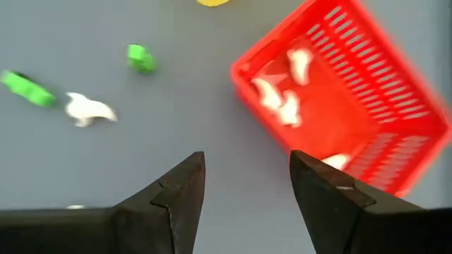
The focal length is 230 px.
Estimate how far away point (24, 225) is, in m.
0.04
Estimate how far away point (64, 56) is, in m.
0.18
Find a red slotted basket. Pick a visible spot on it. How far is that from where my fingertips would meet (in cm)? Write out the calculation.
Where the fingertips would meet: at (247, 166), depth ≈ 10.9 cm
Red slotted basket: at (374, 115), depth ≈ 22.1 cm
Forward = object depth − fingertip depth = 22.1 − 10.9 = 11.2 cm
Right of the fingertips ≈ 13.4 cm
Down from the fingertips ≈ -3.0 cm
Straight-line distance = √(forward² + right² + down²) = √(11.2² + 13.4² + (-3.0)²) = 17.7 cm
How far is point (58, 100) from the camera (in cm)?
17.8
